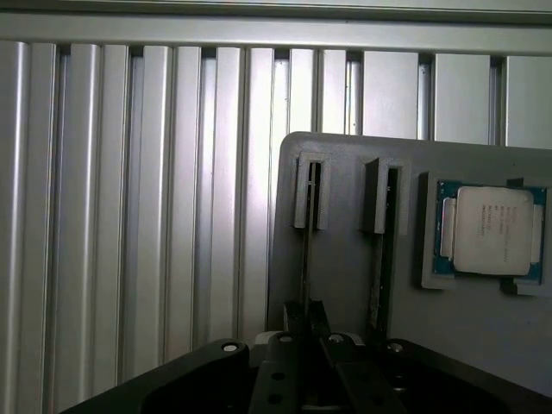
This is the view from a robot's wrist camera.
What's the as-the-crow-flies distance from the ram located at (x=306, y=250) to the grey holder located at (x=346, y=277)?
=> Close to 29 mm.
Find the distance between the grey holder located at (x=346, y=277) and the camera.
=> It's roughly 176 mm from the lens.
Looking at the processor chip located at (x=487, y=230), how wide is it?
=> Roughly 39 mm.
